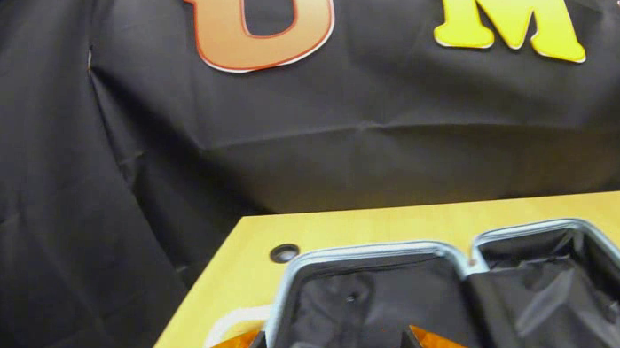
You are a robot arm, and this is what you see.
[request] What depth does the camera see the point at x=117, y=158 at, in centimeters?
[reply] 50.1 centimeters
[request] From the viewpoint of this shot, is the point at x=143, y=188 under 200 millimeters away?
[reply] Nope
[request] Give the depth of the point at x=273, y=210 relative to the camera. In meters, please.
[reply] 0.580 meters
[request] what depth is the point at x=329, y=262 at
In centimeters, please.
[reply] 33.2 centimeters
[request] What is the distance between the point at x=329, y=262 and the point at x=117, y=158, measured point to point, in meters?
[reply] 0.501 meters
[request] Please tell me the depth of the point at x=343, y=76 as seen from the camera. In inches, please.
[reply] 17.9 inches
